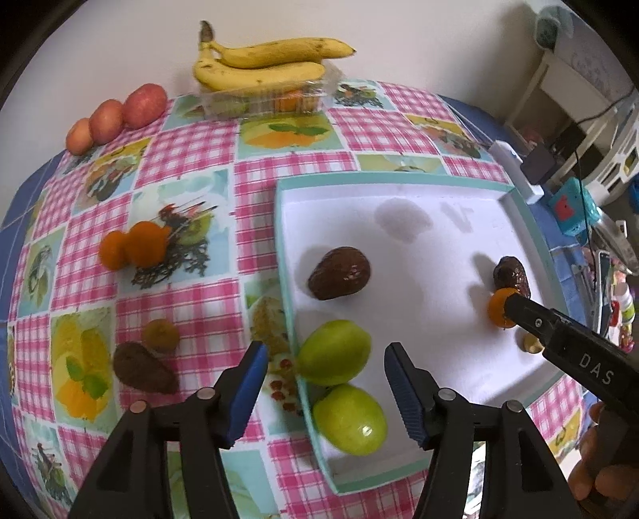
Of point 231,80 and the green fruit at 333,352, which has the smaller depth? -> The green fruit at 333,352 is closer to the camera.
Of point 220,365 and point 421,92, which has the smaller depth? -> Point 220,365 is closer to the camera.
Of point 297,107 and point 364,359, which has the smaller depth? -> Point 364,359 is closer to the camera.
Estimate the camera's range to point 223,368. -> Roughly 15.5 cm.
At what distance from the camera does point 415,455 appear? -> Maybe 14.1 cm.
